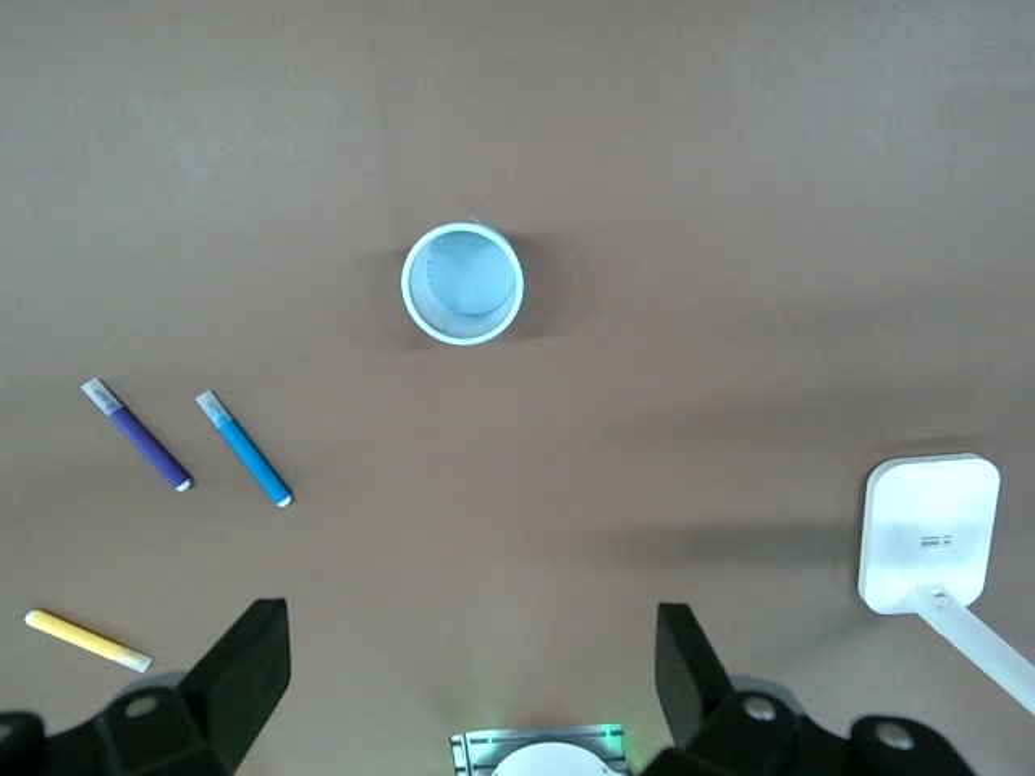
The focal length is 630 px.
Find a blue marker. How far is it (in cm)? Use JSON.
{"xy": [217, 413], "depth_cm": 59.0}
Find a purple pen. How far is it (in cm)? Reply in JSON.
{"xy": [102, 396], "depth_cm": 58.7}
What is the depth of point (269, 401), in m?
0.594
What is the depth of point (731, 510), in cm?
62.1
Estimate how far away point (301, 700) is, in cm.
69.7
